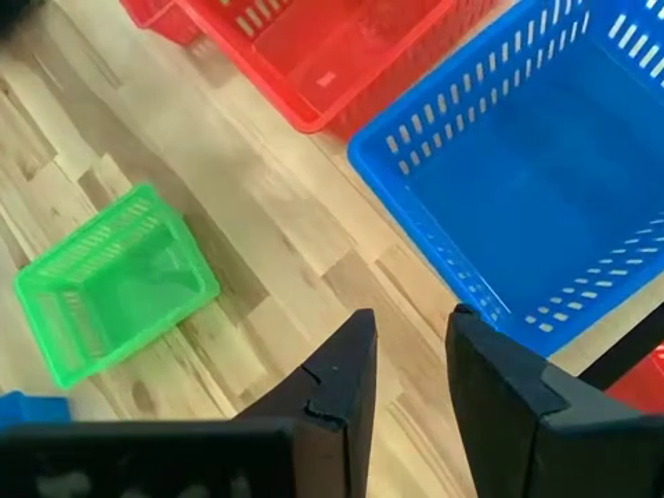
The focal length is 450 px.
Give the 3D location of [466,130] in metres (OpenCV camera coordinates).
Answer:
(0.069, -0.061, 0.224)

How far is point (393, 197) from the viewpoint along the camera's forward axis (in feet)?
0.60

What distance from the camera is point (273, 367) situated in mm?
396

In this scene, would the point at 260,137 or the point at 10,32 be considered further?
the point at 10,32

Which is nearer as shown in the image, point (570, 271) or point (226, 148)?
point (570, 271)

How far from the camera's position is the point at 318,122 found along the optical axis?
0.641 ft

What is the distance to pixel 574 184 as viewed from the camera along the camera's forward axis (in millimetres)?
209

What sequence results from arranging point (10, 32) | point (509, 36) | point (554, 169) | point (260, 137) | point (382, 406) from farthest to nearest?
point (10, 32)
point (260, 137)
point (382, 406)
point (554, 169)
point (509, 36)

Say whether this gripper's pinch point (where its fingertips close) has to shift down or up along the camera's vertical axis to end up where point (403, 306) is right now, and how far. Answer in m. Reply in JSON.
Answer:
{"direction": "down", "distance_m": 0.029}

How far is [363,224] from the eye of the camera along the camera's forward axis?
0.39m

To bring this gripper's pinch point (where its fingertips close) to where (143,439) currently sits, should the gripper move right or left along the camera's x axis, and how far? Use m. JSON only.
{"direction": "left", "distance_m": 0.034}

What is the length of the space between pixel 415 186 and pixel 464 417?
0.511 feet

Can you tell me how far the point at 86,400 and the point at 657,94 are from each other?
1.653ft

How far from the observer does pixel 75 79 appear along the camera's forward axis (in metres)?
0.50

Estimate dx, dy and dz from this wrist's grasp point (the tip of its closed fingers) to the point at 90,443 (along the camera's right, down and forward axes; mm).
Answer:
(-38, -4, -72)

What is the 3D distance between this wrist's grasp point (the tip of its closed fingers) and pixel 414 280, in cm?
27.1

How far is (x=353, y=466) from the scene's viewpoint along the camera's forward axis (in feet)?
0.21

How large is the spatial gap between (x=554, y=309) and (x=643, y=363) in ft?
0.65

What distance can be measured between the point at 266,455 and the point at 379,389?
0.35 meters

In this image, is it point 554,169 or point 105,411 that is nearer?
point 554,169

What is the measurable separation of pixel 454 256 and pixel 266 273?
241mm

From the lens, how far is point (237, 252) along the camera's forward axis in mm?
421

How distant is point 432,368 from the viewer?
1.182 feet

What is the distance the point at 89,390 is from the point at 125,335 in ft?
0.20

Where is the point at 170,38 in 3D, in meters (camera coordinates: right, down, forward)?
(-0.156, -0.206, 0.449)

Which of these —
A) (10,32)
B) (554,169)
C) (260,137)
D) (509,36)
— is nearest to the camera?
(509,36)

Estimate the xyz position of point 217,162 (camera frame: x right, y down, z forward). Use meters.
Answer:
(-0.108, -0.083, 0.439)
